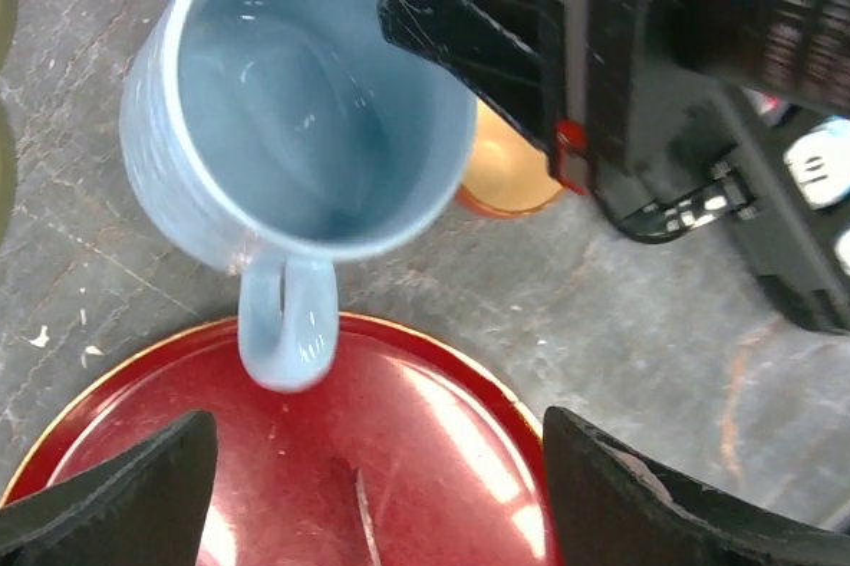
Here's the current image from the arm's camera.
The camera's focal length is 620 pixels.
(1) How far is the blue mug near (296, 128) beyond where the jaws currently end, along the gripper axis? I need it in centimeters.
Solution: 12.9 cm
(2) Is the blue mug near (296, 128) located on the left relative to the gripper in this image?
Solution: yes
(3) How far should the hand move laterally to line up with the red plate near (411, 423)? I need it in centimeters.
Solution: right: 1.7 cm
